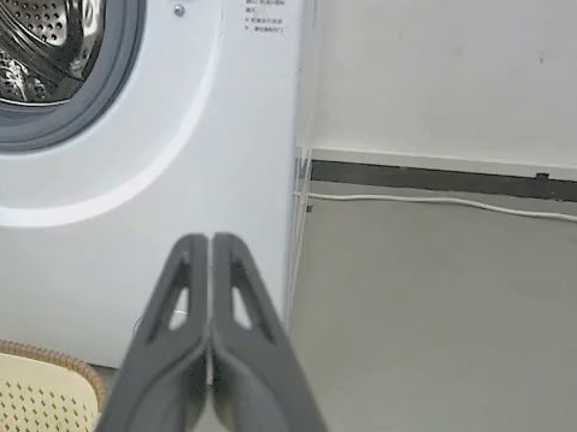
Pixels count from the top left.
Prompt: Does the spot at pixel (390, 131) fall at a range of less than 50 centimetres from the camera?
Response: No.

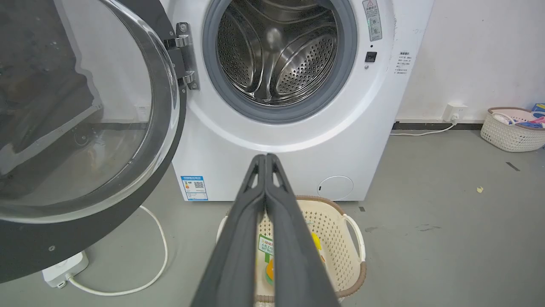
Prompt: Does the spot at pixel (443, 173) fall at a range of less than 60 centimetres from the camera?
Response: No.

